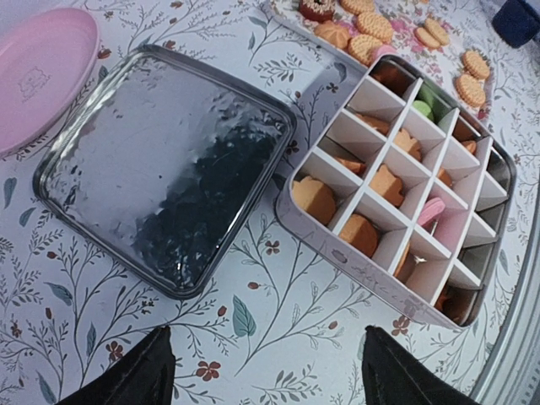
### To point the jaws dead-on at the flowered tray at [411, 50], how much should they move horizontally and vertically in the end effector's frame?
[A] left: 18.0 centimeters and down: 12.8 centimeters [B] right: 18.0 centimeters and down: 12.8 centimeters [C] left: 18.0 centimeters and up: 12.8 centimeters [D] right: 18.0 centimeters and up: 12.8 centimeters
[D] right: 18.0 centimeters and up: 12.8 centimeters

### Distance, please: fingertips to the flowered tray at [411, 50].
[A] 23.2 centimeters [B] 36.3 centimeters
[B] 36.3 centimeters

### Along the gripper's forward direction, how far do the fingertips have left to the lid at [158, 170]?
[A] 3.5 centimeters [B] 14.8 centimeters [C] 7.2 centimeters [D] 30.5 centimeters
[B] 14.8 centimeters

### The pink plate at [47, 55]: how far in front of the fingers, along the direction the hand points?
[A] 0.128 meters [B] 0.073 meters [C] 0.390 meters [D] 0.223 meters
[D] 0.223 meters

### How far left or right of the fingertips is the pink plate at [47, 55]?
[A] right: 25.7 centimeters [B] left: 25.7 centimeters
[B] left: 25.7 centimeters

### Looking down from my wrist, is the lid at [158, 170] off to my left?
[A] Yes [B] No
[A] Yes

